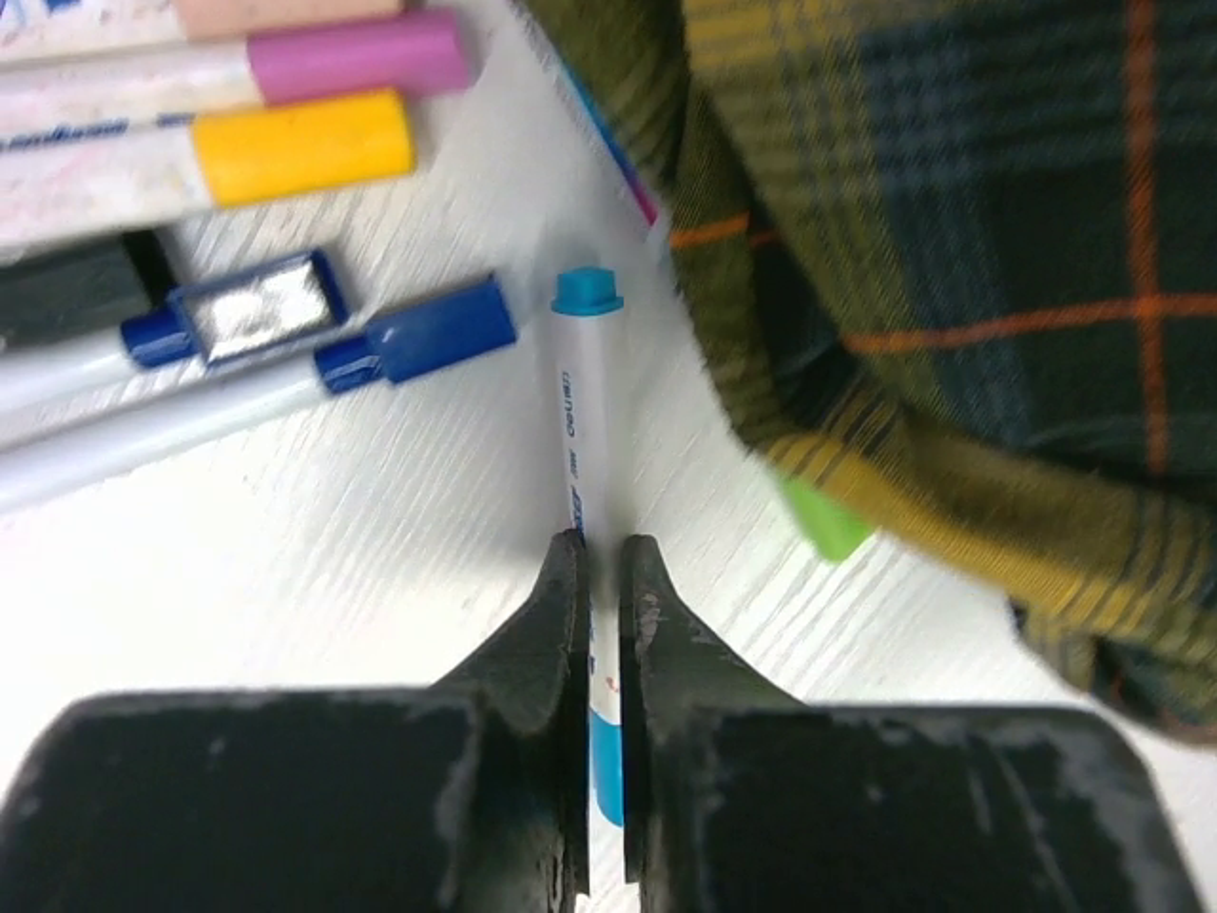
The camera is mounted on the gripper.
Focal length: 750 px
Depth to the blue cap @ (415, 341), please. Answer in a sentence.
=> The image puts the blue cap @ (415, 341) at a depth of 12.0 centimeters.
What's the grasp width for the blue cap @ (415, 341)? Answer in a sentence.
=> The real width of the blue cap @ (415, 341) is roughly 1.1 centimeters.
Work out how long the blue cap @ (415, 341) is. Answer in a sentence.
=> The longest visible dimension of the blue cap @ (415, 341) is 3.3 centimeters.
